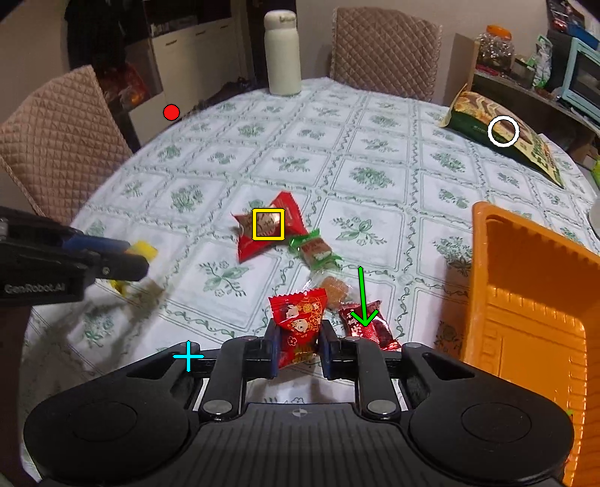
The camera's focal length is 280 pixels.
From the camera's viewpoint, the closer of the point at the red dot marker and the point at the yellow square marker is the point at the yellow square marker.
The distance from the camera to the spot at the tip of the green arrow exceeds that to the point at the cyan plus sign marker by 105 millimeters.
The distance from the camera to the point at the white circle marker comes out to 337 millimeters.
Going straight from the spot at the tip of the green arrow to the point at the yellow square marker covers 112 millimeters.
